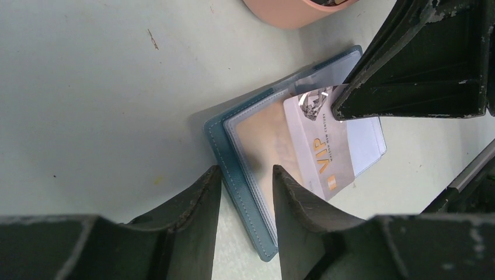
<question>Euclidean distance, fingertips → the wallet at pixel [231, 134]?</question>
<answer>2.3 cm</answer>
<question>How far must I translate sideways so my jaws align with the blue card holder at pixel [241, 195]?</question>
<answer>0.3 cm left</answer>
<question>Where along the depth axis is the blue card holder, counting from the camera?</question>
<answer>15.5 cm</answer>
